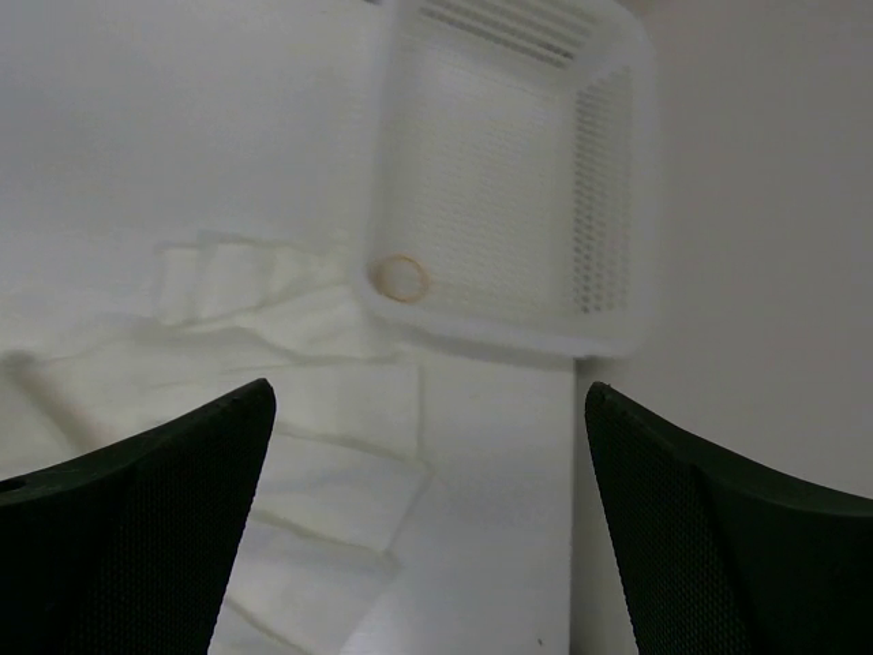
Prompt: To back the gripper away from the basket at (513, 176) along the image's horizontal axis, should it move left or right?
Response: left

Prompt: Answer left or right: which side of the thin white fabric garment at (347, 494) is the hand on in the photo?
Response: right

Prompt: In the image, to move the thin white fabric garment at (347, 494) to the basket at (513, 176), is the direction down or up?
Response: up

